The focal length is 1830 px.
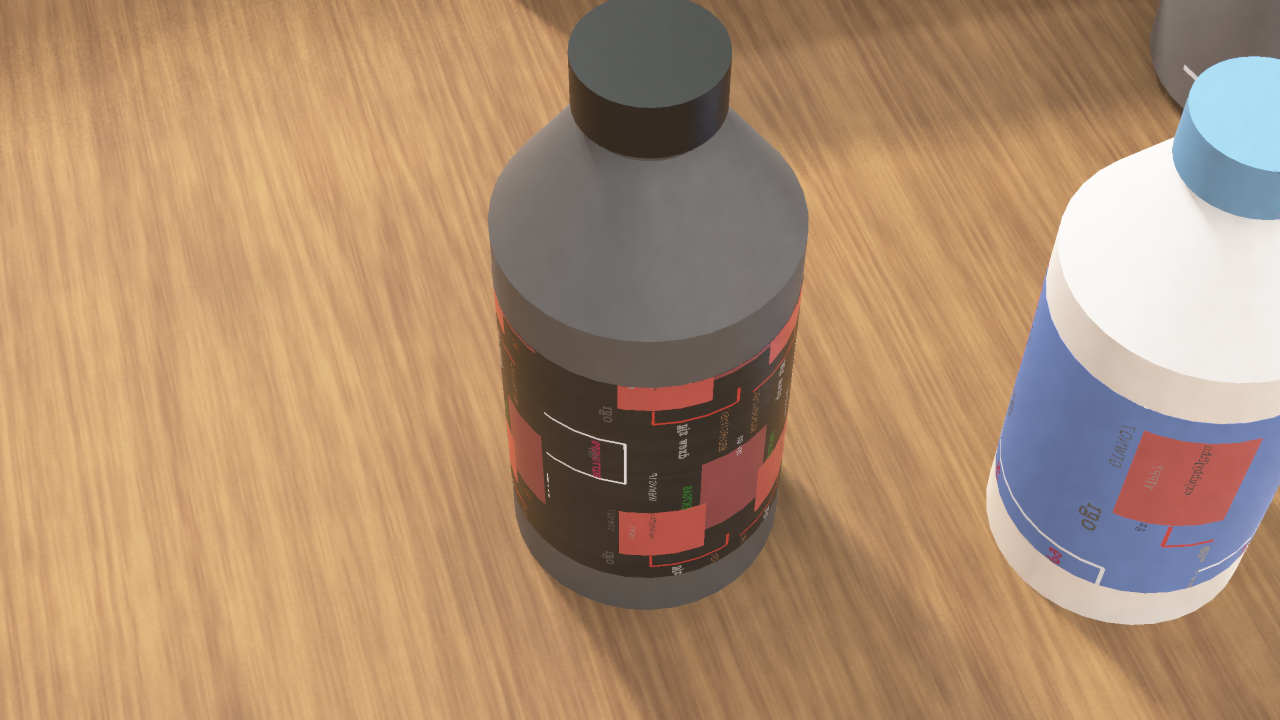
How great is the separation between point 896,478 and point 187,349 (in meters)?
0.19

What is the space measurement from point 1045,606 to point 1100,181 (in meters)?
0.11

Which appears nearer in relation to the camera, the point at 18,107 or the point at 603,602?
the point at 603,602

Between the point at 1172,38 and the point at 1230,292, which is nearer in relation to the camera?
the point at 1230,292

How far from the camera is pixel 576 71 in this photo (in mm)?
330

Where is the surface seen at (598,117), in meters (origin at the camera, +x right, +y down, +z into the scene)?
(-0.007, -0.044, 0.331)

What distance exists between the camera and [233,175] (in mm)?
517

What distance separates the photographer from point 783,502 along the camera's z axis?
45.1 cm

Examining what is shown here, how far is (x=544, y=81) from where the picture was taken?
54.0cm

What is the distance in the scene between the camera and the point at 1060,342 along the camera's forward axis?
0.38 meters

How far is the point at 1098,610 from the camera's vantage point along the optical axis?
16.87 inches

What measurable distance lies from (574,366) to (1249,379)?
0.13 metres

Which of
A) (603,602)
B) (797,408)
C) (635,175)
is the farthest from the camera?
(797,408)

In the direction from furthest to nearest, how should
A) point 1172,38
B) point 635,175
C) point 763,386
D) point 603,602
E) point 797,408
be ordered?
point 1172,38 > point 797,408 > point 603,602 > point 763,386 > point 635,175

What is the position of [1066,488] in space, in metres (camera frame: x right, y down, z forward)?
(0.094, 0.028, 0.402)

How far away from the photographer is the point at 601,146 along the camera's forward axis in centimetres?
33.7

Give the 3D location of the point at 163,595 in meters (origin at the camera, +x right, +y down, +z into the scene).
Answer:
(-0.113, 0.056, 0.435)

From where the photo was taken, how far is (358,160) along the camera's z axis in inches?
20.48

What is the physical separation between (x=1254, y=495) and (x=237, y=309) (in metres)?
0.26

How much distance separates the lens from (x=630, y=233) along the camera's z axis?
34.3 cm

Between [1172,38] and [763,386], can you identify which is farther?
[1172,38]

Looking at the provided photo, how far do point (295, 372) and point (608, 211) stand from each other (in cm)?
15.9

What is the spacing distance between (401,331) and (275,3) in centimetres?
13.6
